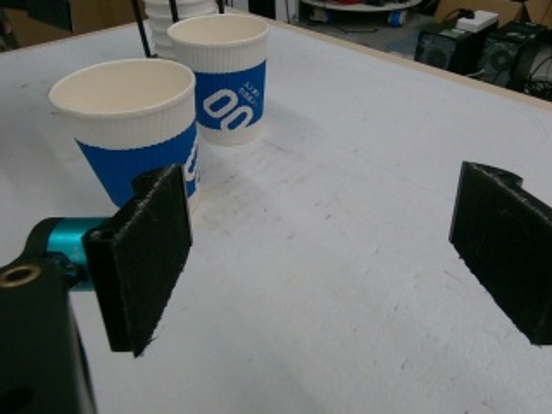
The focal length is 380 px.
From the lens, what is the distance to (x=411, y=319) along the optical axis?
199 mm

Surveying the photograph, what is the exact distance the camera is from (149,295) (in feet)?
0.27

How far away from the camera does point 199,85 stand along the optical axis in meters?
0.30

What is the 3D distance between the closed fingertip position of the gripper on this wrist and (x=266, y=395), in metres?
0.10

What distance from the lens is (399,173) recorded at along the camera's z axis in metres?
0.30

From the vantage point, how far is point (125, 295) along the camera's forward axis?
2.89 inches

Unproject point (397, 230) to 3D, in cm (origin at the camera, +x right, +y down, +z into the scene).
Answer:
(8.2, 1.6, 24.9)

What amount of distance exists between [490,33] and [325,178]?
160.0 cm

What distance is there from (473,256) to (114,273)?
0.277 ft

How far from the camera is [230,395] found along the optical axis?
0.17 m

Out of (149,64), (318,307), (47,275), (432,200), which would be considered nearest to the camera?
(47,275)

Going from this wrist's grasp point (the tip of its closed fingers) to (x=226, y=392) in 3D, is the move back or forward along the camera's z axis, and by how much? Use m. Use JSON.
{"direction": "forward", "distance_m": 0.064}

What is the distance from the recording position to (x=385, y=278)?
220 mm

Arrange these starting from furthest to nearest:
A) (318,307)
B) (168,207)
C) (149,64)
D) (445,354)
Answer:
(149,64), (318,307), (445,354), (168,207)

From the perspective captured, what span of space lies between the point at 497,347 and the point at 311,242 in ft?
0.39

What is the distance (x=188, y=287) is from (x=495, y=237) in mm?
175

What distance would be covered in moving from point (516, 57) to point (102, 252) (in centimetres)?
178.3

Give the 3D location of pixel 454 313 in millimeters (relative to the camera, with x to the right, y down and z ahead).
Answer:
(98, 58, 201)

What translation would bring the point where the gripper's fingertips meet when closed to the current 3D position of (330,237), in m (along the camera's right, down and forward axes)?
(0.023, 0.014, 0.135)

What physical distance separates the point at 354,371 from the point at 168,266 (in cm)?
12.5

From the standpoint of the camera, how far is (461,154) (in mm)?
314

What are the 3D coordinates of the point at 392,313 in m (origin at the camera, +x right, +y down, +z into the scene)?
(0.064, 0.058, 0.203)

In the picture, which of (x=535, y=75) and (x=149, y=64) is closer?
(x=149, y=64)

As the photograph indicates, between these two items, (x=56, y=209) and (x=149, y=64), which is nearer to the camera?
(x=149, y=64)

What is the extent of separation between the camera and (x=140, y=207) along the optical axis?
0.08 metres

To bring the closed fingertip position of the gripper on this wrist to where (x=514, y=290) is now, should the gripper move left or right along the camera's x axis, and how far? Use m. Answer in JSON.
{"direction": "right", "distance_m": 0.038}

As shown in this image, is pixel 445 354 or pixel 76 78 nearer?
pixel 445 354
